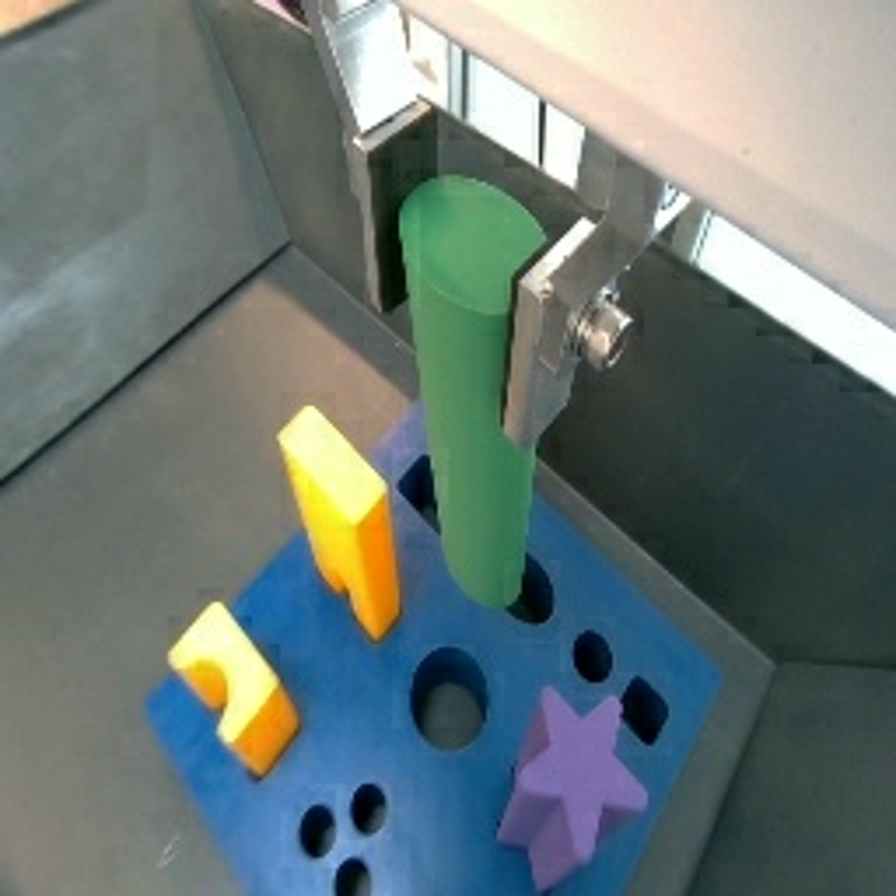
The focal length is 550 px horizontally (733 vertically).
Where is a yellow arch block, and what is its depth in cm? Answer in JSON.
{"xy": [215, 659], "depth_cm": 25.9}
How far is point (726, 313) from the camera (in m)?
0.288
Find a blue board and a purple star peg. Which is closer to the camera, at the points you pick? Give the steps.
Blue board: pixel (351, 694), depth ≈ 30.1 cm
Purple star peg: pixel (572, 785), depth ≈ 18.6 cm
Depths: 18.6 < 30.1
Closer to the camera: purple star peg
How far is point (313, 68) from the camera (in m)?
0.420
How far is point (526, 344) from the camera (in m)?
0.115
